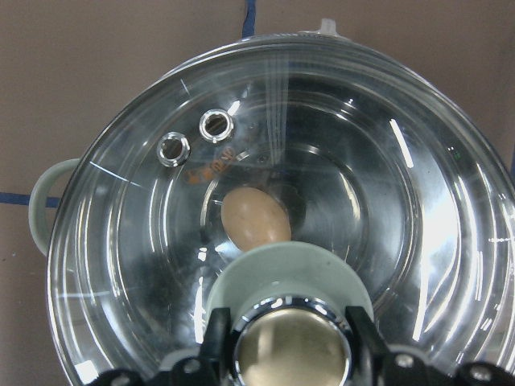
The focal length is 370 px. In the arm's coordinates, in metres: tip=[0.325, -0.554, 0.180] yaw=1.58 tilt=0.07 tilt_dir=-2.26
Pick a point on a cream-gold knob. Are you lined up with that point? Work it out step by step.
Cream-gold knob: at (290, 354)
Where the gripper would land: (286, 327)
Gap right in the picture ≈ 0.001 m
Gap up in the picture ≈ 0.006 m (measured in the arm's xy plane; from this camera angle, the point appears below the landing spot)
Picture right, in the arm's axes = (cos(yaw), sin(yaw)) = (cos(1.58), sin(1.58)) = (-0.009, 1.000)
Picture up, in the arm's axes = (-sin(yaw), cos(yaw)) = (-1.000, -0.009)
Move = gap right * picture right + gap up * picture up = 0.001 * (-0.009, 1.000) + 0.006 * (-1.000, -0.009) = (-0.006, 0.001) m
New position = tip + move = (0.325, -0.554) + (-0.006, 0.001) = (0.319, -0.553) m
Length of the move = sqrt((-0.006)^2 + 0.001^2) = 0.006 m
Lined up (within 0.02 m)? 0.006 < 0.02, so yes
